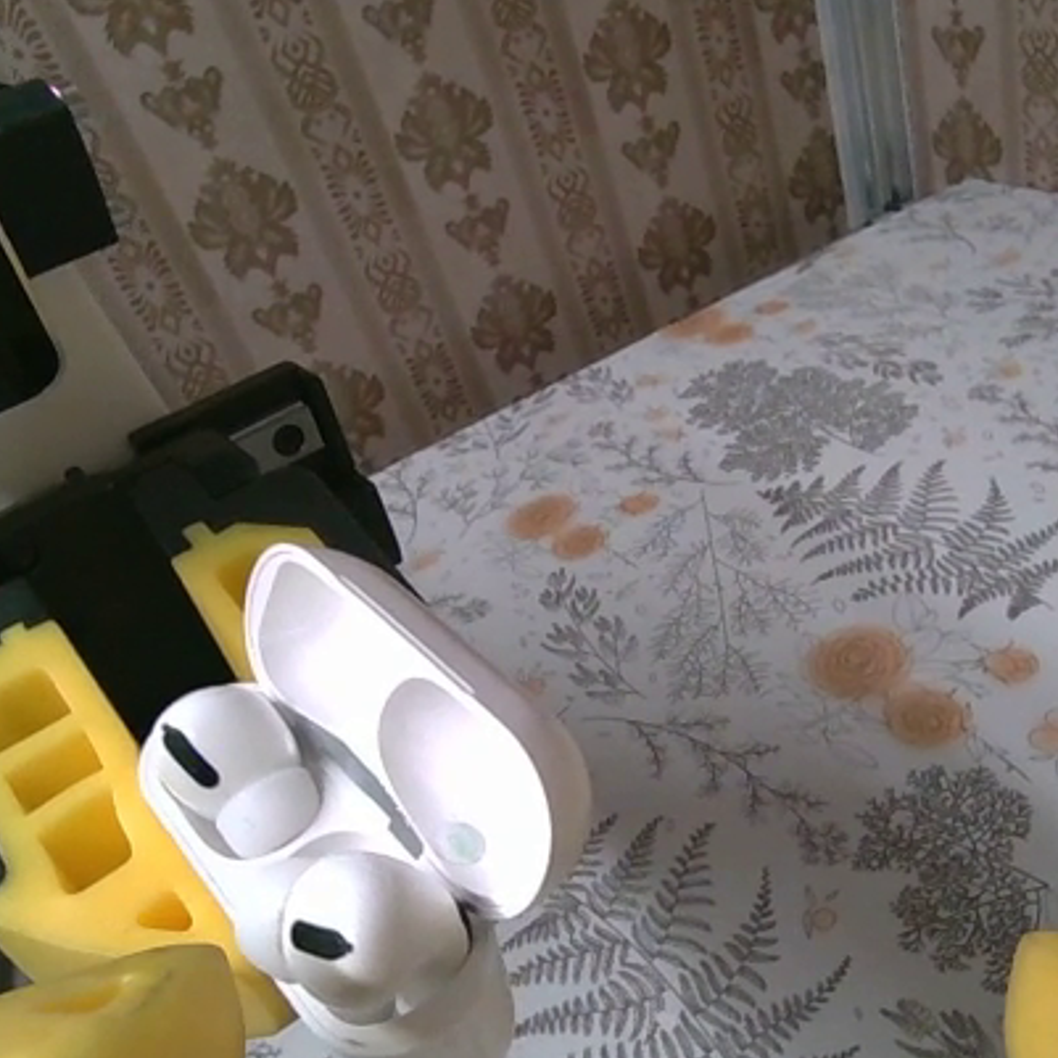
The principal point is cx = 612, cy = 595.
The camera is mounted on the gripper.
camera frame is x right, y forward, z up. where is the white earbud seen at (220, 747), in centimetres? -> (-4.5, 11.9, -1.8)
